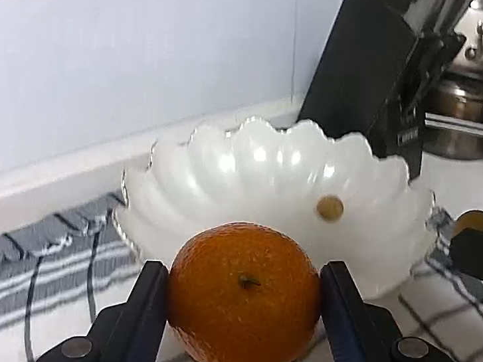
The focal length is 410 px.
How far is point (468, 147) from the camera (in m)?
0.53
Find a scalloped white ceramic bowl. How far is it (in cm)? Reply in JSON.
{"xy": [261, 175], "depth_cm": 46.5}
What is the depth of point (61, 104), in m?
0.40
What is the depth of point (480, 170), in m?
0.52
